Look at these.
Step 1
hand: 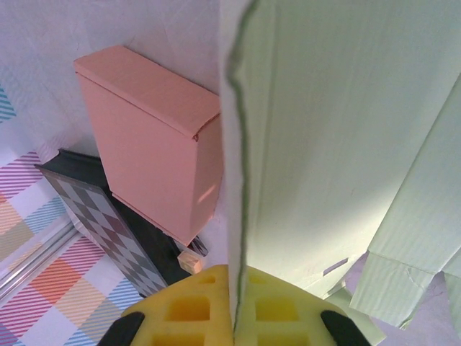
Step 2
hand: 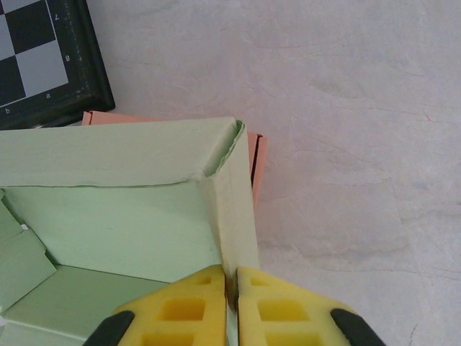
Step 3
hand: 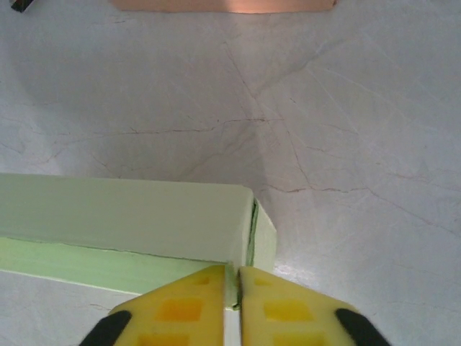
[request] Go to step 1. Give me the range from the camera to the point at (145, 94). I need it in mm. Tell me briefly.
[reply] It's about 176 mm away.
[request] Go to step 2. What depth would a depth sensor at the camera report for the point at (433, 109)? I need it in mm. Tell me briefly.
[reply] The point at (433, 109) sits about 248 mm away.
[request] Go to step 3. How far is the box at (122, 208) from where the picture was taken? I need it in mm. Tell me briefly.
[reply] Roughly 115 mm.
